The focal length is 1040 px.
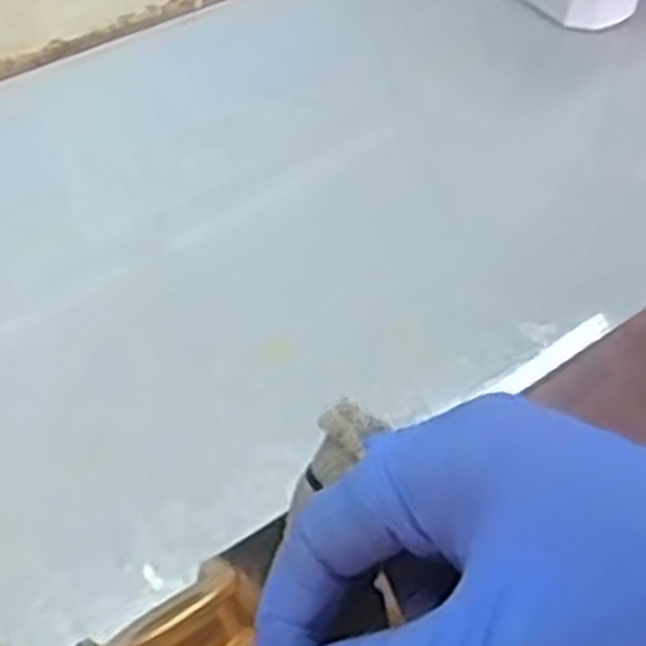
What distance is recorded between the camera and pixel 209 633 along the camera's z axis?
26.2cm

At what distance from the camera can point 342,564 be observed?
227mm

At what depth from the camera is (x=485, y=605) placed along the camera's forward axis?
0.667ft

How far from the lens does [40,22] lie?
0.454m

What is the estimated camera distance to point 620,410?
503 mm

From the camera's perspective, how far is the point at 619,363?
51.7cm

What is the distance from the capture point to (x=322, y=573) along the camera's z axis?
22.8cm

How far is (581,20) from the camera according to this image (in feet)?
1.622

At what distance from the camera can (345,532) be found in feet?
0.737
